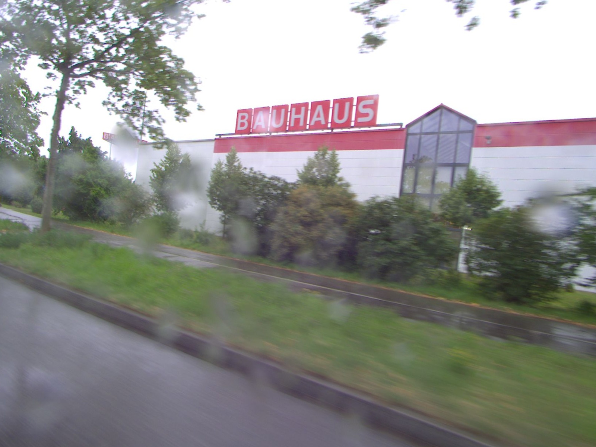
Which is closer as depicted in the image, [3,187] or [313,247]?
[313,247]

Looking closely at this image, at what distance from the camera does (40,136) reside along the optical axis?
20.9m

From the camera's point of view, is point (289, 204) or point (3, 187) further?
point (3, 187)

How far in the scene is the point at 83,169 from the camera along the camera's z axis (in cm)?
2347

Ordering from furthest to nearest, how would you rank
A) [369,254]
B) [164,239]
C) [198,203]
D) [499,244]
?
1. [198,203]
2. [164,239]
3. [369,254]
4. [499,244]

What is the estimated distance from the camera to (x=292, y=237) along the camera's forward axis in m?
13.3

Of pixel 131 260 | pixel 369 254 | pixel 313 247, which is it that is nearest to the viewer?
pixel 131 260

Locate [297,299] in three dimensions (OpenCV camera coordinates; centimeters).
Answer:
(-2, 152, 761)

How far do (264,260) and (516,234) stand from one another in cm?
815

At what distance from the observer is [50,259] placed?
310 inches

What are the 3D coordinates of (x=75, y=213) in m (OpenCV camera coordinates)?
(-15.62, -0.67, 25.03)

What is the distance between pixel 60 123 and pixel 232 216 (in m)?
6.84

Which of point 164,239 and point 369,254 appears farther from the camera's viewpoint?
point 164,239

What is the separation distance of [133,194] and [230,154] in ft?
27.4

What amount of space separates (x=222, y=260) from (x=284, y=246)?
246cm

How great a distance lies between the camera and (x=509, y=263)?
10.3m

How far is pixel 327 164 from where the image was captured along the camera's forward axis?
23.4 meters

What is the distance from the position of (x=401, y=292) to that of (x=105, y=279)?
8160mm

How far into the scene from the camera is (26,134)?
20.7m

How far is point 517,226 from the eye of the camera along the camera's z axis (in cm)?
1068

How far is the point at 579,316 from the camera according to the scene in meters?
9.80

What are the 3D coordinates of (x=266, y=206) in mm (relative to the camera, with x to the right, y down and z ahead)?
(-1364, -681, 15532)

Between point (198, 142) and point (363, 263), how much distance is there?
92.2 ft
